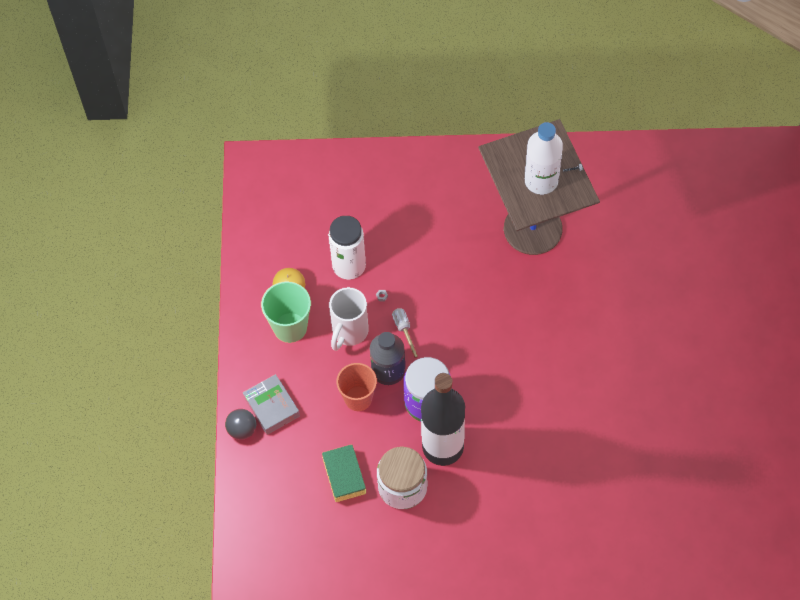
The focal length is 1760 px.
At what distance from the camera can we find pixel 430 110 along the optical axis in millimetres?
4318

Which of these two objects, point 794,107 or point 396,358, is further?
point 794,107

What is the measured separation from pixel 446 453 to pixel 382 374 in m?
0.197

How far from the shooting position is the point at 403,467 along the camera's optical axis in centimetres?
306.5

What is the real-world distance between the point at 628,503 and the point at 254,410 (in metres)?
0.694

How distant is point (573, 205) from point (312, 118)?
130.8 centimetres

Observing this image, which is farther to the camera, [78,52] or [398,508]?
[78,52]

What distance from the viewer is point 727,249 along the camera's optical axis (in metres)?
3.347

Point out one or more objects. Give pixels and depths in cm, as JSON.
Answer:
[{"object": "bottle", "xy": [387, 358], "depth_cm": 314.8}]

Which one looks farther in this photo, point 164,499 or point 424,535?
point 164,499

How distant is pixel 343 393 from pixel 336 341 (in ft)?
0.314

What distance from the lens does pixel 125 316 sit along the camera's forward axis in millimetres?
4091

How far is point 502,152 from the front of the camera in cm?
320.1

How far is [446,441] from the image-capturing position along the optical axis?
3.060 metres

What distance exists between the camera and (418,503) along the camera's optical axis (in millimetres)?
3131

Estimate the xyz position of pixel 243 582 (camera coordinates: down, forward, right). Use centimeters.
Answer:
(49.6, 308.2, -27.5)

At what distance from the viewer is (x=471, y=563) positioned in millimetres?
3088

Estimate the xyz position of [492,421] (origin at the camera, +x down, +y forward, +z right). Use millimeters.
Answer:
(222, 3204, 169)
